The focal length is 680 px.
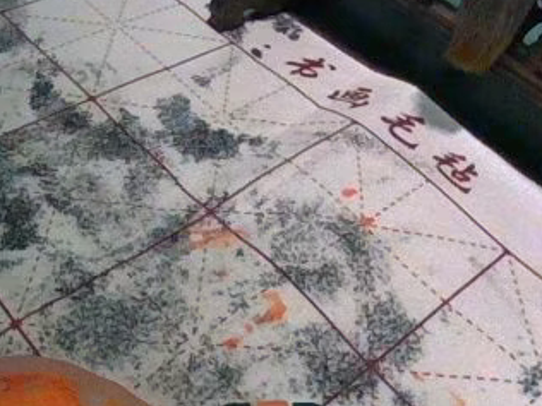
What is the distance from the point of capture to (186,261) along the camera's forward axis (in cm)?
29.1

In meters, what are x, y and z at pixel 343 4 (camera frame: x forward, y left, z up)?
(0.448, -0.048, 0.131)

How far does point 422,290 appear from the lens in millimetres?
296

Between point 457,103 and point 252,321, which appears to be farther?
point 457,103

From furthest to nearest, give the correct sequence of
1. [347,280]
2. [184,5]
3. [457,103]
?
[184,5] > [457,103] > [347,280]

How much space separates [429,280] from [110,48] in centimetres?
22.1

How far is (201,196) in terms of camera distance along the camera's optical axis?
1.042ft

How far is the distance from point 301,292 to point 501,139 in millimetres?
160

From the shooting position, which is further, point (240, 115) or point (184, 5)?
point (184, 5)

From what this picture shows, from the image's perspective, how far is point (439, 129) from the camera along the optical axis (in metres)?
0.37

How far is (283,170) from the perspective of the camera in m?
0.33

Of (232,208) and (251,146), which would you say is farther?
(251,146)

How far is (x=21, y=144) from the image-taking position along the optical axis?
32.5 cm

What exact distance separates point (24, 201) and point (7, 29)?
0.14m

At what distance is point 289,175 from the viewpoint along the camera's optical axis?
331 mm

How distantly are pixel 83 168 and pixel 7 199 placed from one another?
0.04 metres

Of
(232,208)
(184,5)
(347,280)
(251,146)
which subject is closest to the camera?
(347,280)

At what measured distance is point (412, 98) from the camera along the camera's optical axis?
1.248 feet

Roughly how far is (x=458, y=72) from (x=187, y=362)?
0.821 ft

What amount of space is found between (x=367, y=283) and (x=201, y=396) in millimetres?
89

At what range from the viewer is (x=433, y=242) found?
1.032 feet

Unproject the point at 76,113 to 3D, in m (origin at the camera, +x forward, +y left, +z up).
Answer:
(0.346, 0.101, 0.046)

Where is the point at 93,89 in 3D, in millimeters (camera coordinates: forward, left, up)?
(361, 96, 61)
